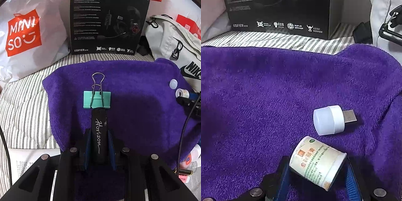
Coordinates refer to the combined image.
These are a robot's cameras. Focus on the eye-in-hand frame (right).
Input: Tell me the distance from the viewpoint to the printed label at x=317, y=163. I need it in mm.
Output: 100 millimeters.
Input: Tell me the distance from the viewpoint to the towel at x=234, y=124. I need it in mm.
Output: 147 millimeters.
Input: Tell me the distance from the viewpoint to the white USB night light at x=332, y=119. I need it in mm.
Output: 126 millimeters.
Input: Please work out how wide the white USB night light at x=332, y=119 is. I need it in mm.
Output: 23 millimeters.
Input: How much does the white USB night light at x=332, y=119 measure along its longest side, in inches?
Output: 1.4 inches.
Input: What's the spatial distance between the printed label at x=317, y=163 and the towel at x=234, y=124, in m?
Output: 0.096 meters.
